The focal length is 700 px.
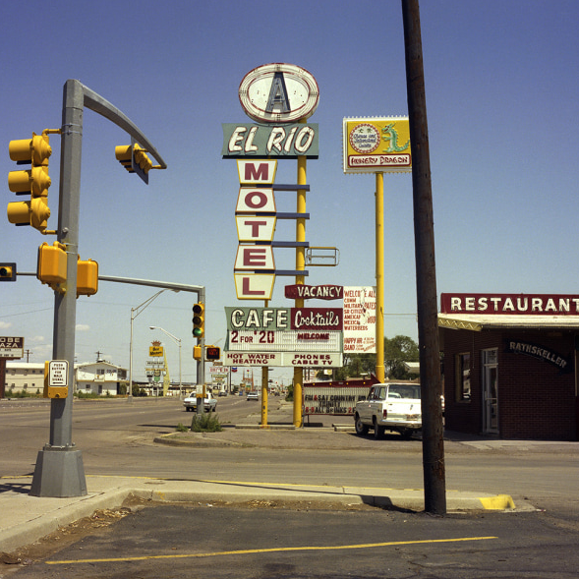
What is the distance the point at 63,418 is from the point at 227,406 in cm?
6461

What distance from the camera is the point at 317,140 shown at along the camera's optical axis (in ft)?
98.1

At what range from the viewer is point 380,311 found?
103ft

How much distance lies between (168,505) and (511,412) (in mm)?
16812

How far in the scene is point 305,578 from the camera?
19.5 ft

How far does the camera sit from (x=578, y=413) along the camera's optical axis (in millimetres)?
23764

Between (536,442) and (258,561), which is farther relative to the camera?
(536,442)

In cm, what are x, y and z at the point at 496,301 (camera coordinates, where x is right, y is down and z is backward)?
(845, 48, -2869)

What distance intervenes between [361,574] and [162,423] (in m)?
28.1

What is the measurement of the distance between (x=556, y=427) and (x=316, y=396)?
11966 millimetres

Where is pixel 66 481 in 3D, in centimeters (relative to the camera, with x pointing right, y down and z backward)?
(-294, 252, -923)

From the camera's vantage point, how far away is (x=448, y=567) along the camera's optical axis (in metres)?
6.34

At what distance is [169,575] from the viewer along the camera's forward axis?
6017 millimetres

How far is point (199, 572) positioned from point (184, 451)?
13378mm

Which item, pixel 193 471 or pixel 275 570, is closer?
pixel 275 570

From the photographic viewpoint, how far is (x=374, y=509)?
980 cm

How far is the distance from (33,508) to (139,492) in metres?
2.31

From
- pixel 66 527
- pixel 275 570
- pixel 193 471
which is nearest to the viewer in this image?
pixel 275 570

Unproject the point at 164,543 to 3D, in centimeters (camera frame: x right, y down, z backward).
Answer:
(-131, 267, -737)

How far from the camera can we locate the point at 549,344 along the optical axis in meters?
23.9

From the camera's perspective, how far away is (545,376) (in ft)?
78.6

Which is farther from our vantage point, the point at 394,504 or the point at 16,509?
the point at 394,504

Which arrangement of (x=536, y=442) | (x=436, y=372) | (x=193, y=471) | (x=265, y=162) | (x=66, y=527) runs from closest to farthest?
(x=66, y=527) → (x=436, y=372) → (x=193, y=471) → (x=536, y=442) → (x=265, y=162)
